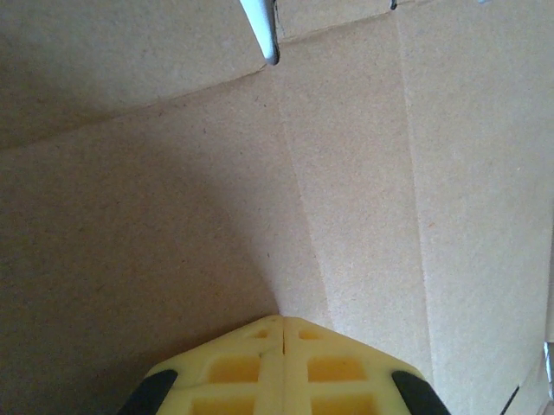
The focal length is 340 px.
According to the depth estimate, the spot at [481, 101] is 0.149 m from the camera.
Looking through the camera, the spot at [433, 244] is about 0.145 m away.
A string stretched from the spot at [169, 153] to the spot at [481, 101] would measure 0.141 m.
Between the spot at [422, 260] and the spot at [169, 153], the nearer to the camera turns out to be the spot at [169, 153].
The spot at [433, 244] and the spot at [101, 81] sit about 0.135 m from each other.
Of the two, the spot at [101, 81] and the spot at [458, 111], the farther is the spot at [458, 111].
